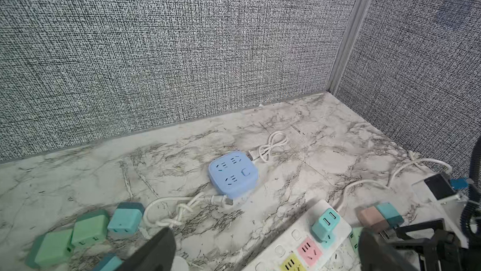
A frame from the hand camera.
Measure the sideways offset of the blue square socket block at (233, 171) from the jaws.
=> Left 2.6 in.
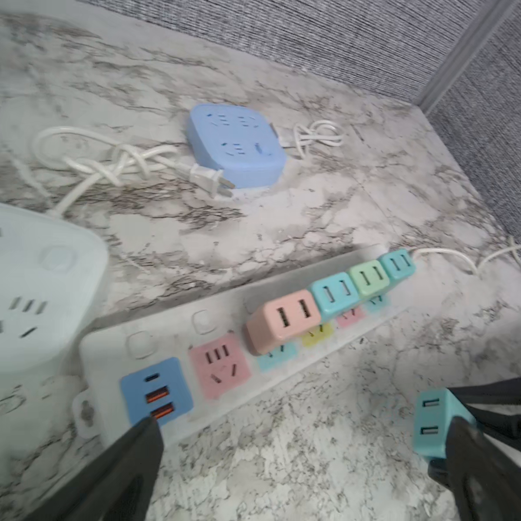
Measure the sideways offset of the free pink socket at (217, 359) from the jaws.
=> Left 2.2 in.
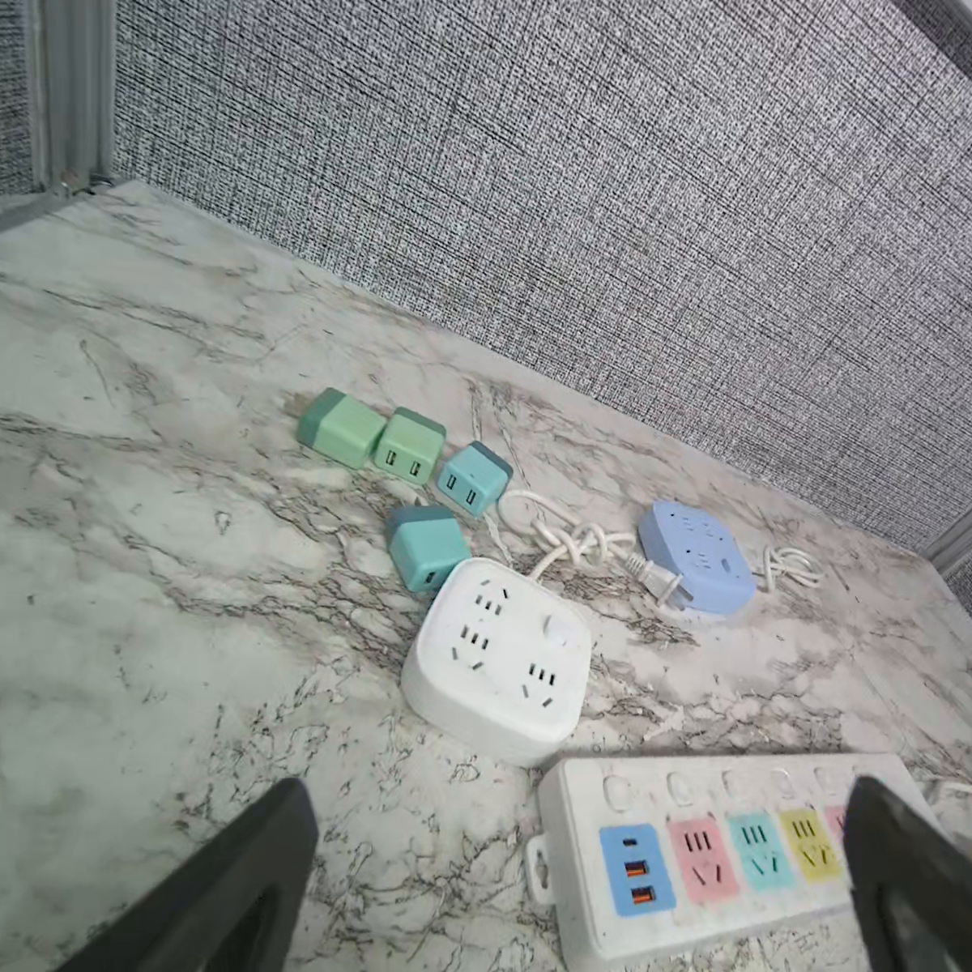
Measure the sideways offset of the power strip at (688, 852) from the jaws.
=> Right 2.3 in.
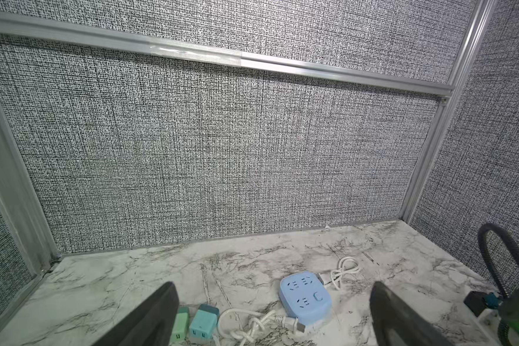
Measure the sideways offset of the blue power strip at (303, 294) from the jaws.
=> Right 2.8 in.
